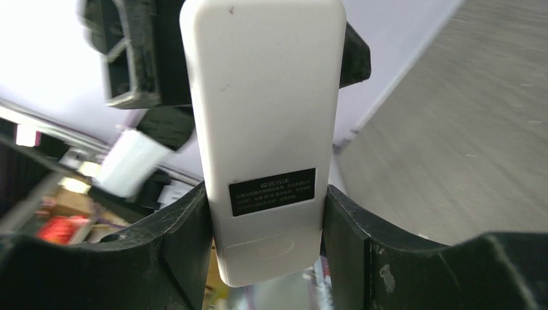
### Estimate the distance between the camera and the spot at (369,114).
Along the camera's viewing axis, the spot at (369,114) is 616mm out.

### Looking at this photo, what's the depth of the spot at (278,37)?
Measured from the camera, the spot at (278,37) is 85mm away.

### Which is closer: the spot at (499,170), the spot at (77,92)?
Of the spot at (499,170) and the spot at (77,92), the lower depth value goes to the spot at (499,170).

### From where this photo was taken, how far away is the spot at (449,44)?
The distance from the camera to the spot at (449,44) is 475mm.

### what is distance of the spot at (389,124) to the camera
The spot at (389,124) sits 536mm from the camera.

### What's the range from the camera to the spot at (256,178)?
The spot at (256,178) appears at a camera distance of 109mm.

